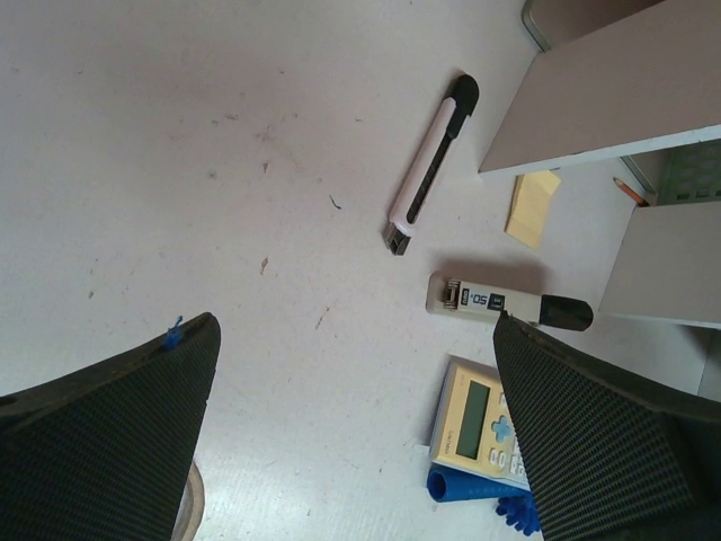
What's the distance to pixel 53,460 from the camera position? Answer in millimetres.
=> Roughly 71 millimetres from the viewpoint.
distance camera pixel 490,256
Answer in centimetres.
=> I'd say 40.1 centimetres.
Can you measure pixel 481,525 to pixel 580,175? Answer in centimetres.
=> Around 37.1 centimetres.
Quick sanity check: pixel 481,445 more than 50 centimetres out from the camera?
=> No
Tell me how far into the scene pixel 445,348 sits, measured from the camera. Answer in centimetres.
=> It's 37.4 centimetres away.
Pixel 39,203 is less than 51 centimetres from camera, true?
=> Yes
